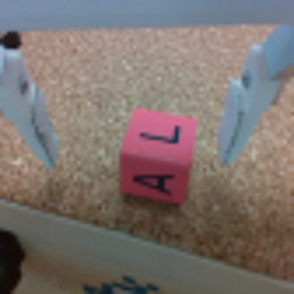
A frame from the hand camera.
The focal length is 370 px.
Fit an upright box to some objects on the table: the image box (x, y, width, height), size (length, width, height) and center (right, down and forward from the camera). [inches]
pink letter cube: [119, 108, 77, 95], [1.4, 1.3, 1.5], [0.3, 0.3, 7.9] in

